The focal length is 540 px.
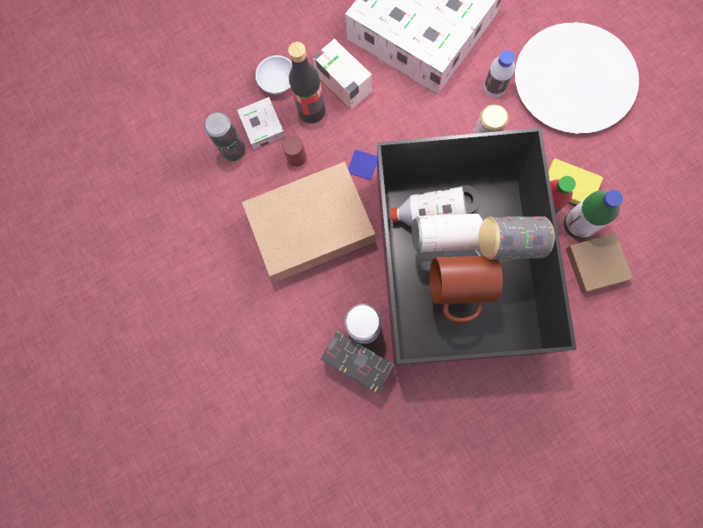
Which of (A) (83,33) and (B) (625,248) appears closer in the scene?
(B) (625,248)

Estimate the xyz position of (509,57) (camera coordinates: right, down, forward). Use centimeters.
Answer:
(31.3, -40.8, 107.6)

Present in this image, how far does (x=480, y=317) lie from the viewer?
1089 mm

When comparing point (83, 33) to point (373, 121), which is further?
point (83, 33)

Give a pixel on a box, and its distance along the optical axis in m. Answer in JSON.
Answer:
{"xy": [343, 74], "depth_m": 1.134}

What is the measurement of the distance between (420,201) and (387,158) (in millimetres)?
104

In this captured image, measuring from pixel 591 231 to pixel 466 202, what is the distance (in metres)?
0.25

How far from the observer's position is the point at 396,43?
3.682 ft

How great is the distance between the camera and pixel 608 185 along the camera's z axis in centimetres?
113.4

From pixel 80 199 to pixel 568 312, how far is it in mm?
1017

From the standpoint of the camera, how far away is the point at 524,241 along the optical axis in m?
0.92

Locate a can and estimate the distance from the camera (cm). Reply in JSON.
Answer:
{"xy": [516, 238], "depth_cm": 91.1}

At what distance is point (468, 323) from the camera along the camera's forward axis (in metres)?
1.09

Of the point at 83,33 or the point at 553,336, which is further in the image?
the point at 83,33

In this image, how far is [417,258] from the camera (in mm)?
1119

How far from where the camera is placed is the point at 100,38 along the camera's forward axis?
126.0 cm

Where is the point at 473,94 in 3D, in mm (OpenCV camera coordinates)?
(267, -371, 1189)

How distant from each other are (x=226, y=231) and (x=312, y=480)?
0.53 metres

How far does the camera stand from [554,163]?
44.08 inches

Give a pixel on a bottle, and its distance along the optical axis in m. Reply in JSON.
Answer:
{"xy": [305, 85], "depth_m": 1.047}
